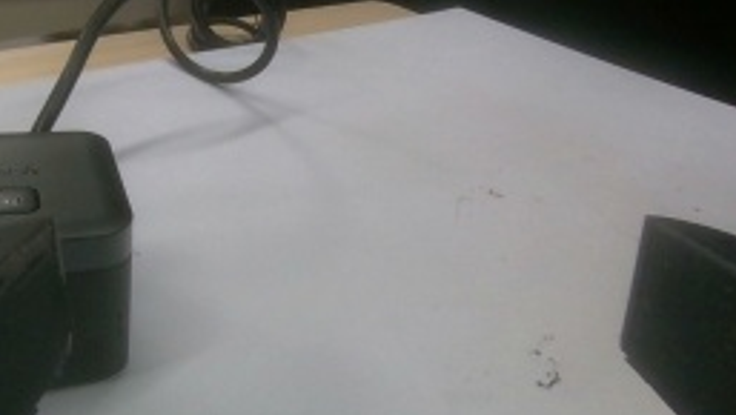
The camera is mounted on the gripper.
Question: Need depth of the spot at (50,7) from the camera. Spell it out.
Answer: one thousand three hundred eighty-seven millimetres

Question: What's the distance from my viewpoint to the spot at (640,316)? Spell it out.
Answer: ninety-seven millimetres

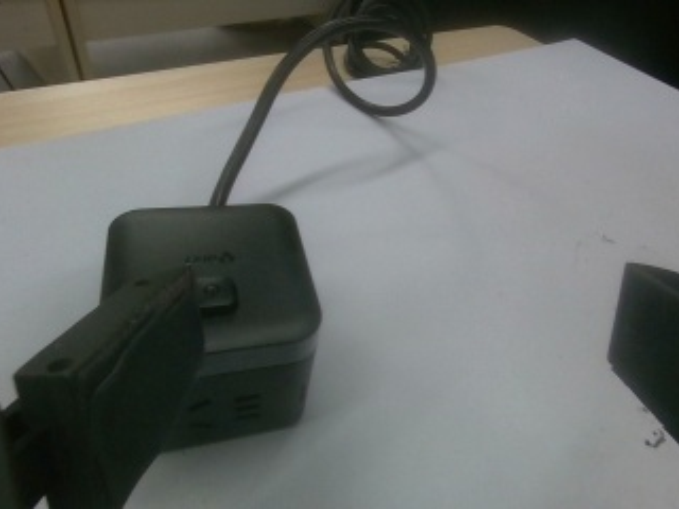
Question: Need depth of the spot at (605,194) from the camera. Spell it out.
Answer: three hundred fourteen millimetres

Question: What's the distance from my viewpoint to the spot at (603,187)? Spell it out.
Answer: three hundred eighteen millimetres

